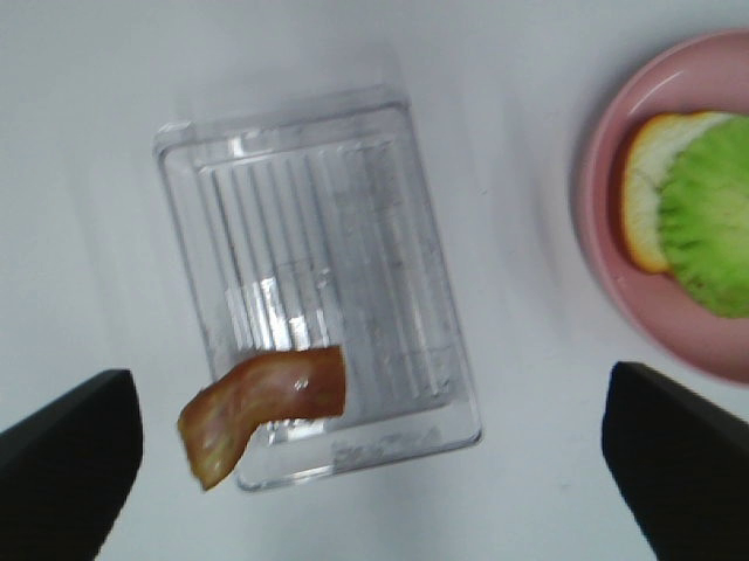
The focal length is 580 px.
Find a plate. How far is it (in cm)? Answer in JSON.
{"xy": [700, 75], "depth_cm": 34.6}
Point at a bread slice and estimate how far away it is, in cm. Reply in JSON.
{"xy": [667, 133], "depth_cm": 33.4}
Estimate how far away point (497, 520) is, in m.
0.354
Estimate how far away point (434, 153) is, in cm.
35.2
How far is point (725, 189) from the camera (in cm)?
32.9
